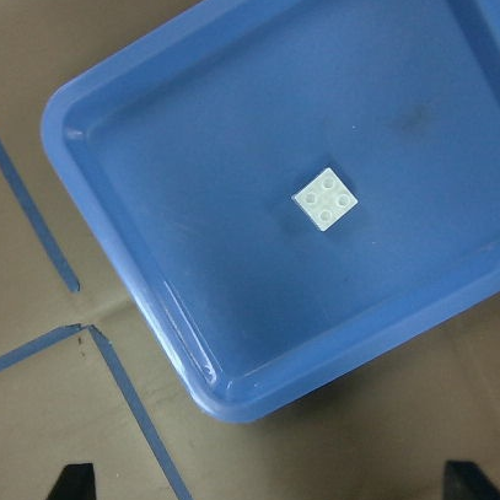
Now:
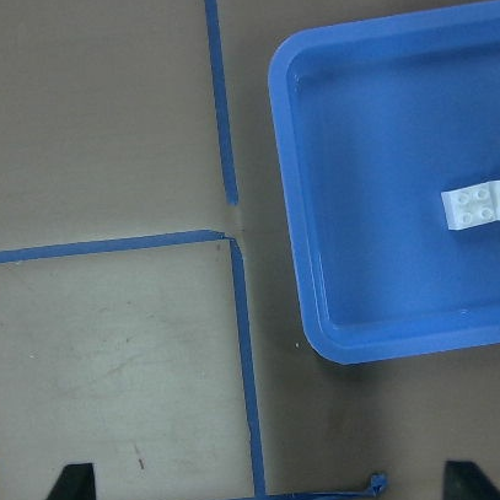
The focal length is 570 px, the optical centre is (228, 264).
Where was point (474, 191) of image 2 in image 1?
[319, 183]
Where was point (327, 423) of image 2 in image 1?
[267, 480]
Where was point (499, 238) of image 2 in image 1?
[374, 221]
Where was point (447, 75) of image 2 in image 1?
[248, 67]
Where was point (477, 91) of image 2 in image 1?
[287, 71]
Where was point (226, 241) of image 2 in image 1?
[85, 331]
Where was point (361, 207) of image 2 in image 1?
[212, 243]
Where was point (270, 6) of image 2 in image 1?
[30, 67]
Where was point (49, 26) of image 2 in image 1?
out of view
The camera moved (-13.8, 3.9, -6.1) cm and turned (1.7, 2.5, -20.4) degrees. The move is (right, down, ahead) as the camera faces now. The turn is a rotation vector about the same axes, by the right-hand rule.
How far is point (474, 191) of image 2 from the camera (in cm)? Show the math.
Same point in image 1: (319, 183)
Lens distortion: small
With the camera's turn undone = (319, 183) rotated by (-1.7, -2.5, 20.4) degrees = (313, 232)
Disparity in x = 313 − 474 = -161 px
Pixels from centre = 313 − 228 = 85 px
Depth = (focal length × move right − pixels from centre × move ahead) / disparity = (570 × (-13.8) − 85 × (-6.1)) / (-161) = (-7866 − (-518.5)) / (-161) = -7347.5 / (-161) = 45.6 cm
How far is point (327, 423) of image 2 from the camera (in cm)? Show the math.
Same point in image 1: (267, 480)
Lens distortion: small
With the camera's turn undone = (267, 480) rotated by (-1.7, -2.5, 20.4) degrees = (161, 495)
Disparity in x = 161 − 327 = -166 px
Pixels from centre = 161 − 228 = -67 px
Depth = (focal length × move right − pixels from centre × move ahead) / disparity = (570 × (-13.8) − (-67) × (-6.1)) / (-166) = (-7866 − 408.7) / (-166) = -8274.7 / (-166) = 49.8 cm
